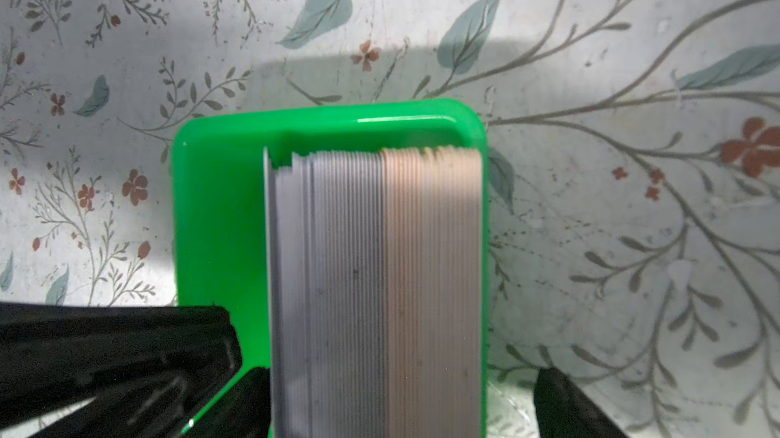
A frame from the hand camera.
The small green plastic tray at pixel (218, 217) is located 0.075 meters from the end effector's fingertips.
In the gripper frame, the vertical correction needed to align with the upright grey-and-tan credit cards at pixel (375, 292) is 0.034 meters up.
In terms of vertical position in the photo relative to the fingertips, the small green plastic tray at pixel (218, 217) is further up.
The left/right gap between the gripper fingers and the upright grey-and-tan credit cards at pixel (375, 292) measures 0.006 meters to the left.
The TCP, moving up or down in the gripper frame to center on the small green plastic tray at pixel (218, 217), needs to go 0.036 meters up.
